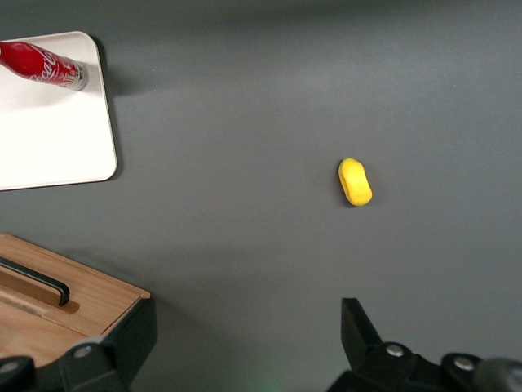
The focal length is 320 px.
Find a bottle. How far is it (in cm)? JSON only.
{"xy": [33, 63], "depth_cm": 44.1}
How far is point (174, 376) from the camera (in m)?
0.65
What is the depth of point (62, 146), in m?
0.58
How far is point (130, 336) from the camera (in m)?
0.11
